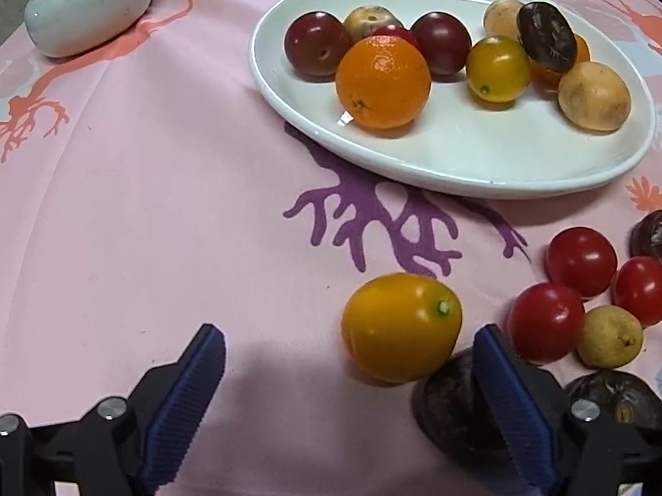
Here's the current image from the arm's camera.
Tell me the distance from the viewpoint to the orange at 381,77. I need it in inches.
about 6.8 inches
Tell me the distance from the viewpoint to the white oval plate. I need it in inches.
about 7.6 inches
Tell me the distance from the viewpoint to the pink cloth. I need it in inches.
about 7.2 inches
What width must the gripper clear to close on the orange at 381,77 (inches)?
about 1.8 inches
